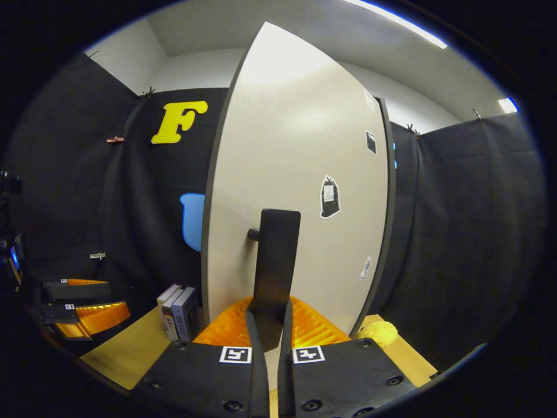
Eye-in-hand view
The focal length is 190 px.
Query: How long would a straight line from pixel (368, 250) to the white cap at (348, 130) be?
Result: No white cap in view, so I can't say.
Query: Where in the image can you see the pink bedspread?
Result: This image doesn't seem to have a pink bedspread in it.
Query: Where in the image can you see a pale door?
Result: (298, 174)
